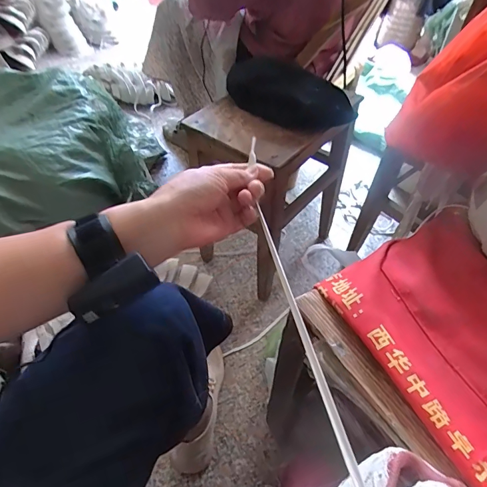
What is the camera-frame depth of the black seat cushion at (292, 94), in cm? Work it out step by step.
Edges: (229, 71), (354, 120)
True size across the view ≈ 26.0 cm
Size in pixels = √((354 - 229)² + (120 - 71)²) = 134 px
Focal length ≈ 390 px
Distance from the camera = focal length × true size / size in pixels = 390 × 26.0 / 134 = 75.7 cm
